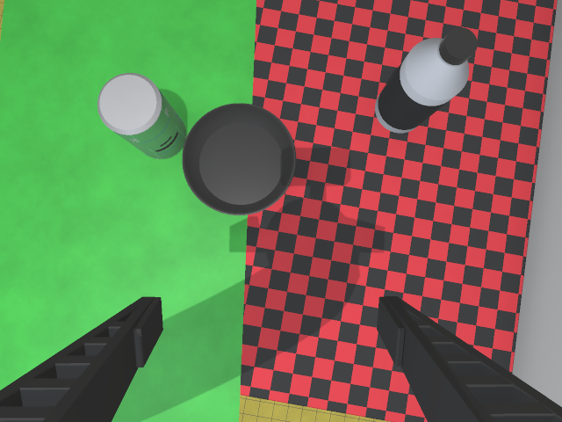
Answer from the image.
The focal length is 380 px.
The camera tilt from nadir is 5°.
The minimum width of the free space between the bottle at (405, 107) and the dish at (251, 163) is 123 millimeters.
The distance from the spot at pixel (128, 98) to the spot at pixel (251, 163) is 173 millimeters.
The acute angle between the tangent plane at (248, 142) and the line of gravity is 90°.
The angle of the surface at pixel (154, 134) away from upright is 0°.
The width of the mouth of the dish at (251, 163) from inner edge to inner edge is 140 millimeters.
